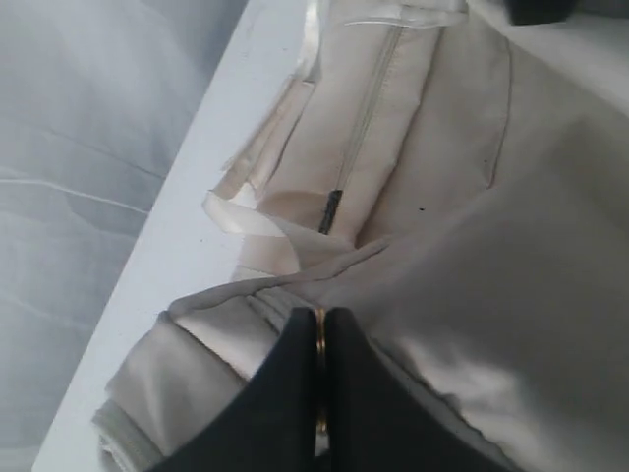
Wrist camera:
What is the direct line distance between the surface at (46,328) and the surface at (531,69)?
Answer: 23.0 inches
The surface at (531,69) and the surface at (340,413): which is further from the camera?
Answer: The surface at (531,69)
Nearer to camera: the surface at (417,202), or the surface at (152,281)?
Answer: The surface at (417,202)
Depth estimate for the surface at (21,380), please.
Answer: 22.9 inches
Estimate how far from the lens the surface at (46,328) is.
Answer: 23.1 inches
Need depth of the surface at (30,331) from the camera.
Answer: 22.6 inches
Give the 3D distance separating the surface at (21,380) and the surface at (30,331).
Answer: 2.5 inches
